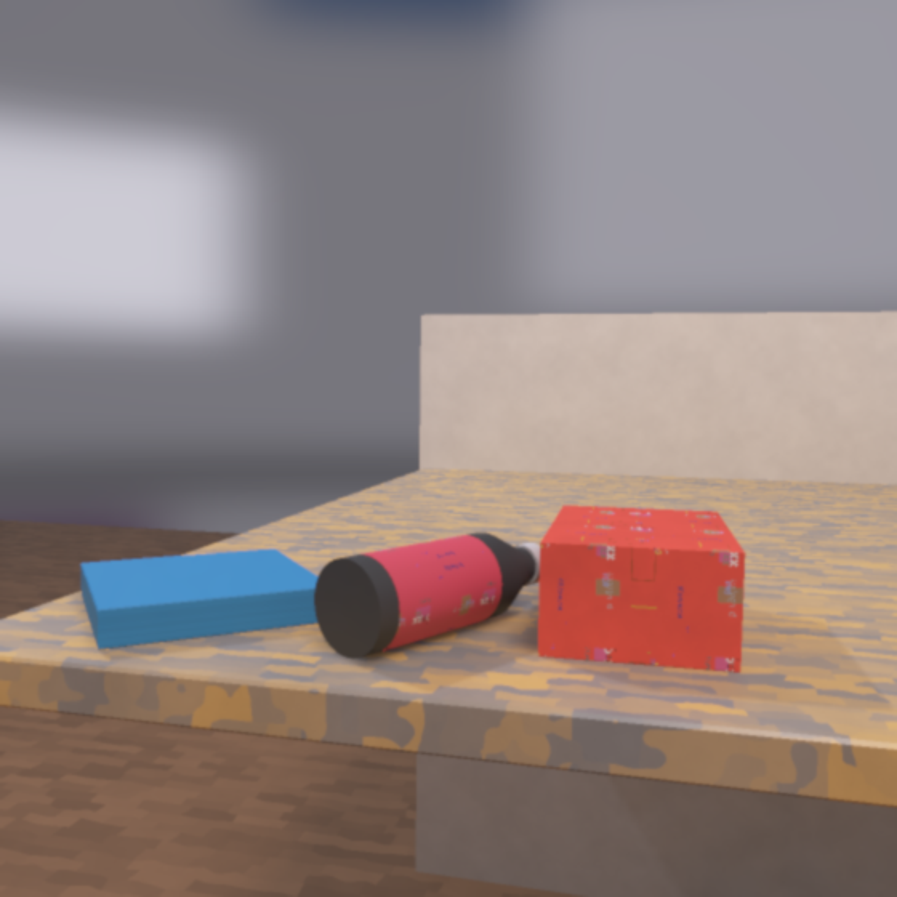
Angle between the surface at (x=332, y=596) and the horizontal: 90°
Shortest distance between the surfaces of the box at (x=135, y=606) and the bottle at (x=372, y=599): 33 millimetres
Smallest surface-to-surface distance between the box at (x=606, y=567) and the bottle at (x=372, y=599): 6 millimetres
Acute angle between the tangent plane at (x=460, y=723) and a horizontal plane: 90°
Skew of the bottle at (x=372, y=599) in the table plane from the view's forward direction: 42°
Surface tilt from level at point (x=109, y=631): 90°
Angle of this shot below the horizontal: 4°
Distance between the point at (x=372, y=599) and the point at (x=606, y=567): 135 millimetres
